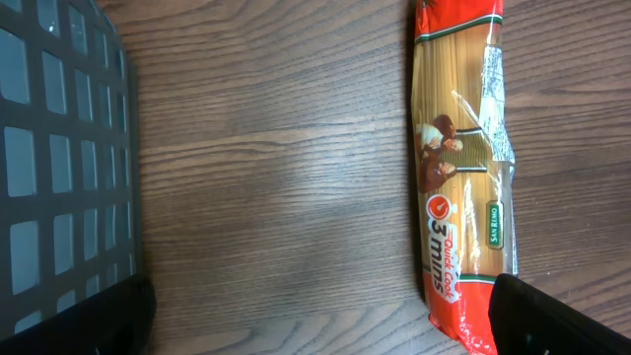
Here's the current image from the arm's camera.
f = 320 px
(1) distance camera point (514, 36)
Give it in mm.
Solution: 277 mm
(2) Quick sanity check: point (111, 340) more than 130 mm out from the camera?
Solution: No
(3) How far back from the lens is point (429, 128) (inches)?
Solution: 9.6 in
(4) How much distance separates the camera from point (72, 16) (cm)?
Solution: 16.3 cm
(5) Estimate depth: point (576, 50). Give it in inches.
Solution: 11.0 in
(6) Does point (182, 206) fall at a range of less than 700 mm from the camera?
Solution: Yes
